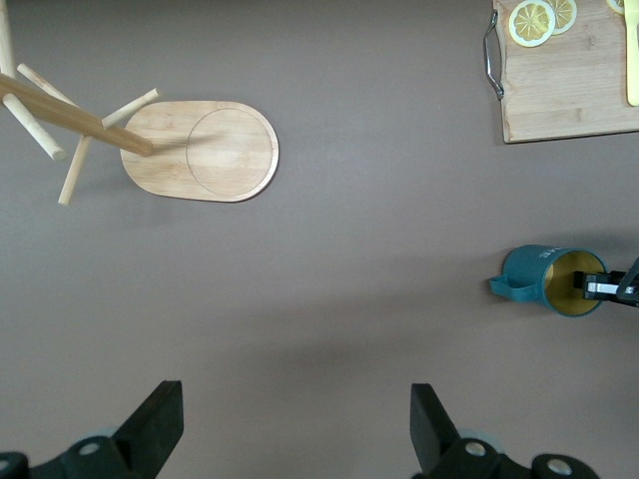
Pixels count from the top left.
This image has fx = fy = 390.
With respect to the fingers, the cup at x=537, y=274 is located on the right.
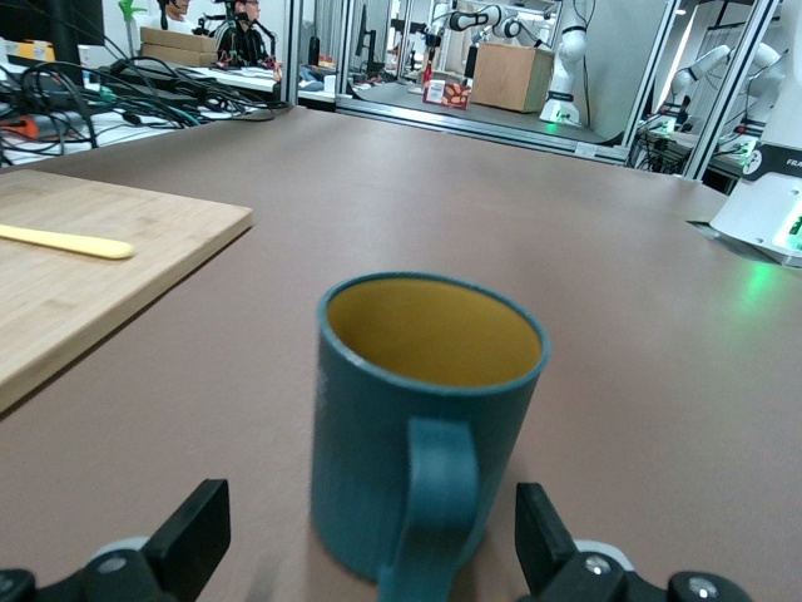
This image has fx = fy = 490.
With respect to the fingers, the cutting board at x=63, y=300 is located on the left.
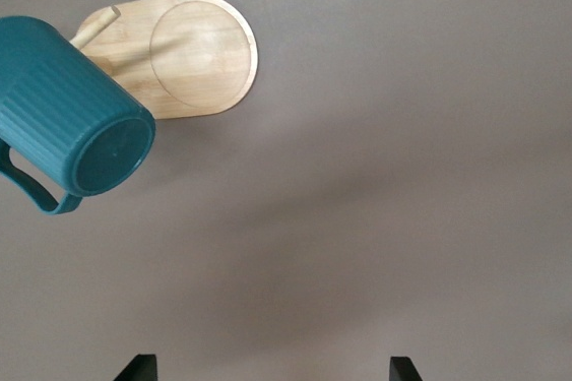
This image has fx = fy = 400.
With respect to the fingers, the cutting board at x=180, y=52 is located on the left.
